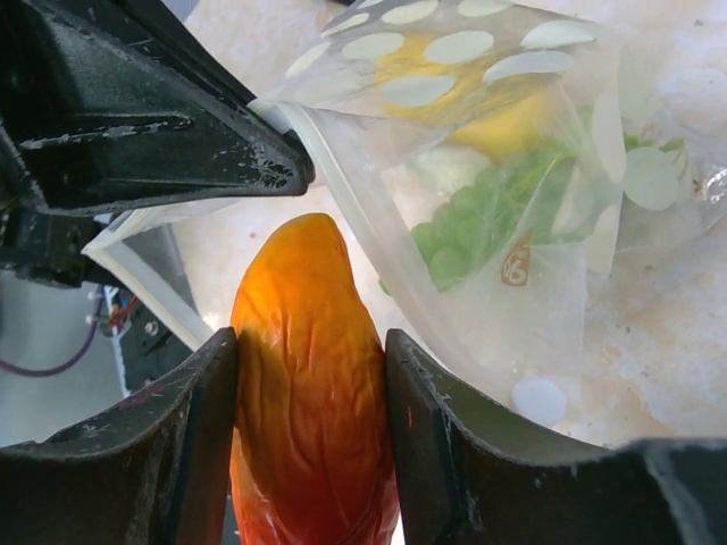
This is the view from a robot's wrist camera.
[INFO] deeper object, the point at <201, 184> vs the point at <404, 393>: point at <201, 184>
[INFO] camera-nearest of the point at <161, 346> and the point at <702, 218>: point at <702, 218>
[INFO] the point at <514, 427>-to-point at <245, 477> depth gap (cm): 4.2
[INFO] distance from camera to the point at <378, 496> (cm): 12.4
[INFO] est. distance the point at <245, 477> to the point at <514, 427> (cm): 7.3
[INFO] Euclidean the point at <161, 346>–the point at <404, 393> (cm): 40.4
